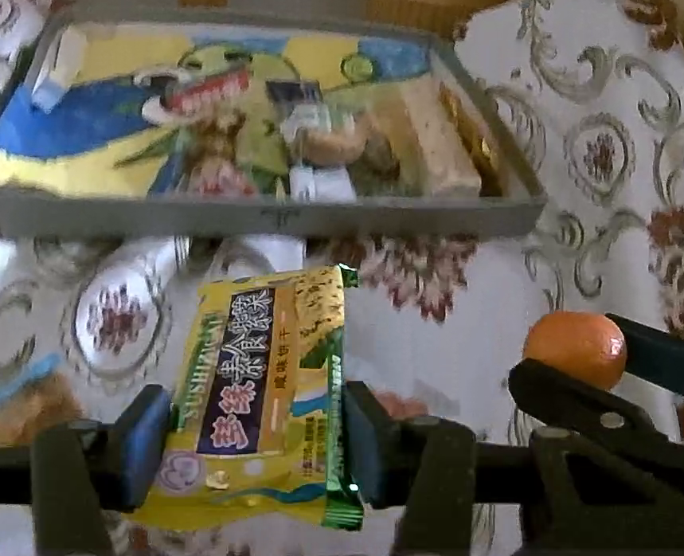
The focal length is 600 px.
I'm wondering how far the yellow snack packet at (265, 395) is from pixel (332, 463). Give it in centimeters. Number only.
2.7
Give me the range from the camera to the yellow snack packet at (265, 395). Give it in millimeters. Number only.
140
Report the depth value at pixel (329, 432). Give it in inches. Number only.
5.1
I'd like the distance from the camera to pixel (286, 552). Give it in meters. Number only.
0.263
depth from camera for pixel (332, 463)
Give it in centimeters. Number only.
12.2
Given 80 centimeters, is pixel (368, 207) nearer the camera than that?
Yes.
